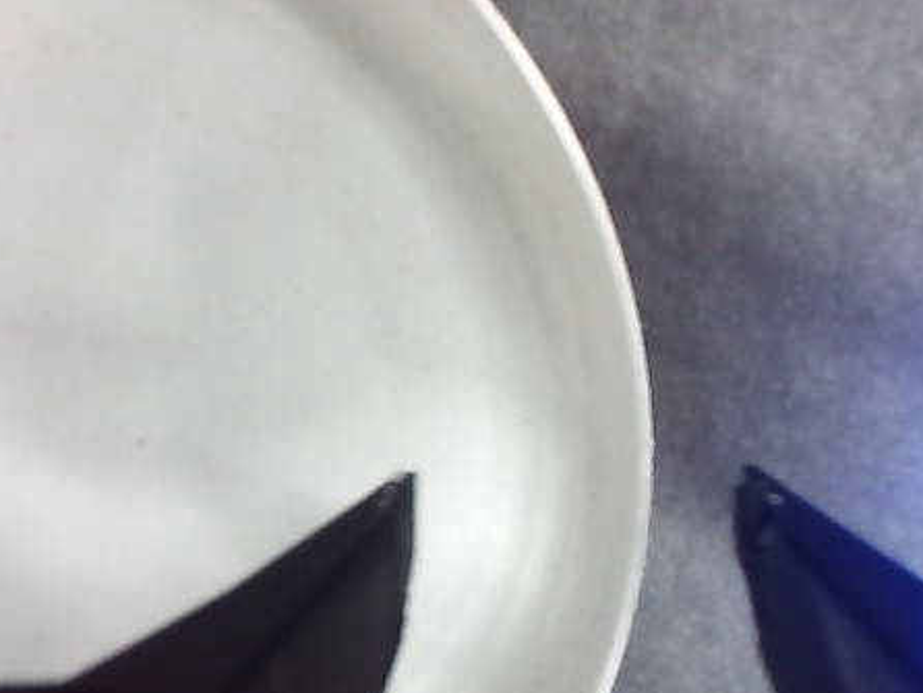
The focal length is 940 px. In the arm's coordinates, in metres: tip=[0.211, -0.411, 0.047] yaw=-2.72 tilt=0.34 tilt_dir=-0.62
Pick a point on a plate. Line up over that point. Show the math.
Plate: at (212, 290)
Spot straight below the gripper: (613, 489)
Offset right in the image ≈ -0.072 m
Offset up in the image ≈ 0.030 m
Image right, in the arm's axes = (cos(yaw), sin(yaw)) = (cos(-2.72), sin(-2.72)) = (-0.912, -0.409)
Image up, in the arm's axes = (-sin(yaw), cos(yaw)) = (0.409, -0.912)
Move = offset right × image right + offset up × image up = -0.072 × (-0.912, -0.409) + 0.030 × (0.409, -0.912) = (0.078, 0.002) m
Target = tip + move = (0.211, -0.411) + (0.078, 0.002) = (0.289, -0.409) m
Length of the move = √(0.078² + 0.002²) = 0.078 m
Already lined up (within 0.02 m)? 0.078 ≥ 0.02, so no
